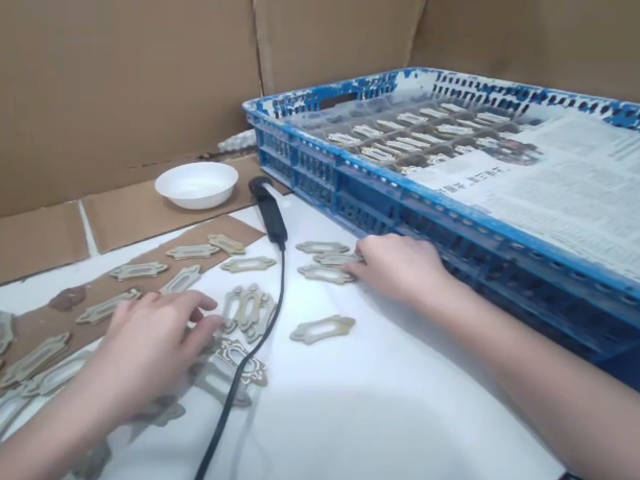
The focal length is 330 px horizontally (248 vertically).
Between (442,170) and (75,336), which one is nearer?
(75,336)

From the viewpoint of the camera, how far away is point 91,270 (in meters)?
0.370

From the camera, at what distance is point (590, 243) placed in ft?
0.989

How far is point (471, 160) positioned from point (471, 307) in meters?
0.245

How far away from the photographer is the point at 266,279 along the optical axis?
1.220 feet

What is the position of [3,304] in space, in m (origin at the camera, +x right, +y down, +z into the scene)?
(-0.338, 0.092, 0.331)

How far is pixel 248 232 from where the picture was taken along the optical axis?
42.8 centimetres

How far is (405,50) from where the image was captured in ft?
2.019

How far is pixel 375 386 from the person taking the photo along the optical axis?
0.302 meters

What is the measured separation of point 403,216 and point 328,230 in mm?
118

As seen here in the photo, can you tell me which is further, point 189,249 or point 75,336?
point 189,249

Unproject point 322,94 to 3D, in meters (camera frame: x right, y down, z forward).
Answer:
(0.004, -0.344, 0.546)

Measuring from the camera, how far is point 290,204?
48.9cm

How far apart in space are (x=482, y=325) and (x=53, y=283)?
0.425 metres

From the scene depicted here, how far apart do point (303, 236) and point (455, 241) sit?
0.176 meters

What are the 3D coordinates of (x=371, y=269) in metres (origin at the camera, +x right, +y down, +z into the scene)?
(0.045, 0.033, 0.317)

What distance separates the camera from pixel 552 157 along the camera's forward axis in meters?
0.422

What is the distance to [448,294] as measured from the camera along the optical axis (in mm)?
282

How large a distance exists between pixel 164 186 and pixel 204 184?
5.5 cm

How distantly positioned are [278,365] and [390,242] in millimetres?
171
